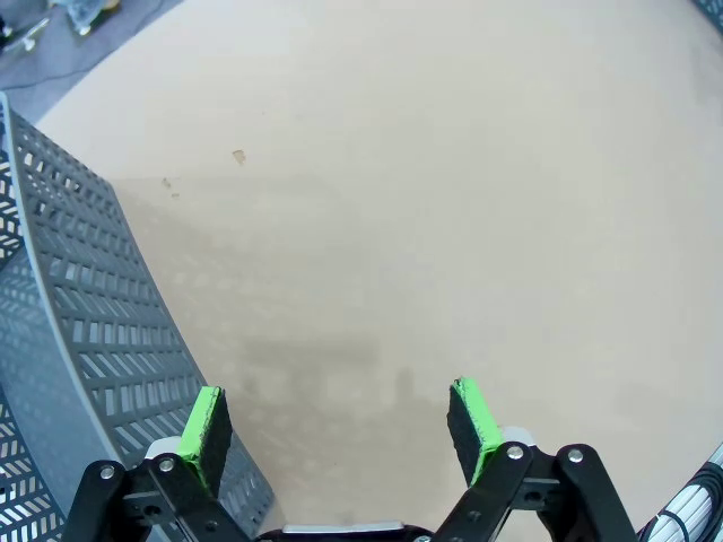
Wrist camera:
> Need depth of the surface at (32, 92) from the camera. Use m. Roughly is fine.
About 1.13 m
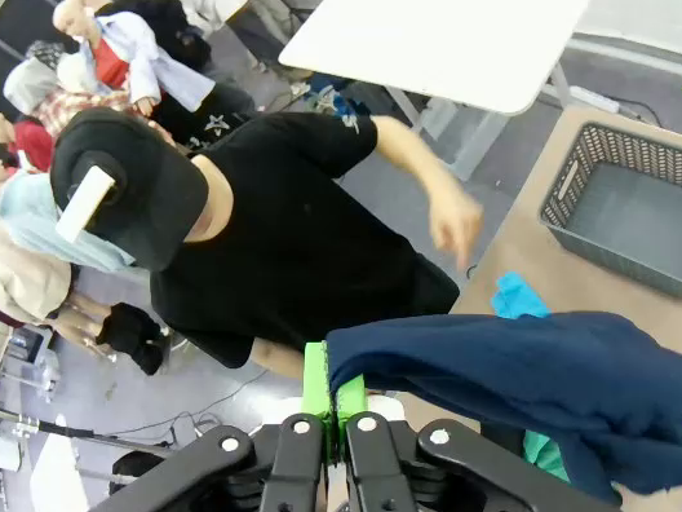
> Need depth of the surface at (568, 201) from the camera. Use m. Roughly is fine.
About 0.83 m
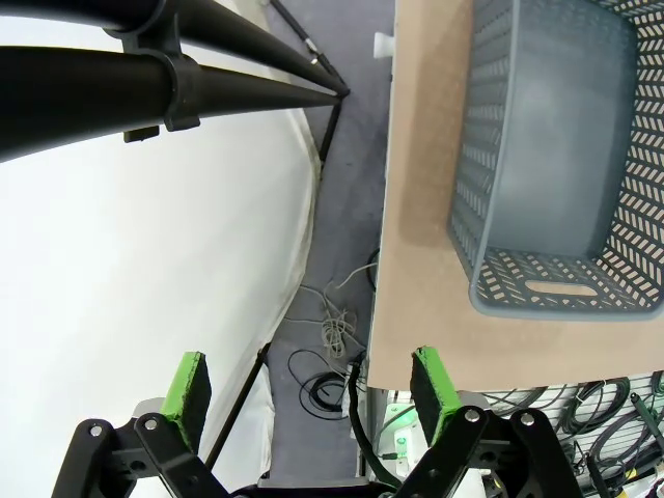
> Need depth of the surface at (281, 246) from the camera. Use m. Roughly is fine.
About 1.02 m
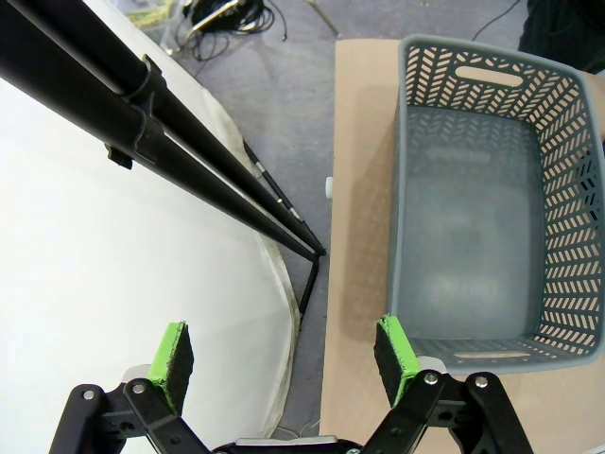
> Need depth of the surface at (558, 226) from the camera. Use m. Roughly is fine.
About 0.32 m
